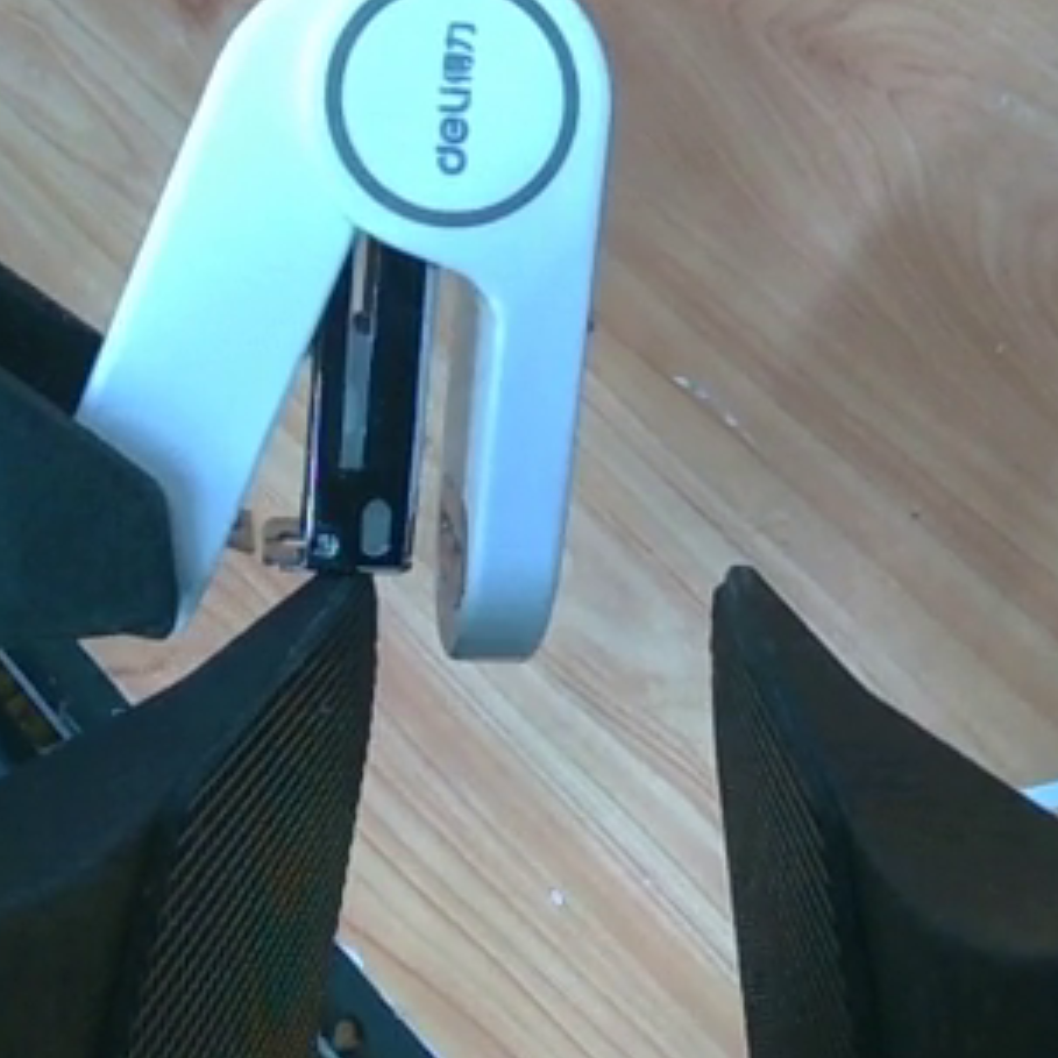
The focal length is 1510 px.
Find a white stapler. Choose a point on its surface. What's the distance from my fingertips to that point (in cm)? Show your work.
Where the fingertips would meet: at (540, 598), depth: about 14.9 cm
White stapler: at (392, 148), depth: about 12.2 cm
Ahead = object depth - fingertip depth = 12.2 - 14.9 = -2.7 cm
Right of the fingertips: about -1.1 cm
Down from the fingertips: about -4.0 cm
Total distance = sqrt(ahead^2 + right^2 + down^2) = sqrt((-2.7)^2 + (-1.1)^2 + (-4.0)^2) = 4.9 cm
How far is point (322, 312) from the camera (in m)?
0.126
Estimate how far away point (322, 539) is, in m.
0.135
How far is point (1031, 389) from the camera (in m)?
0.214
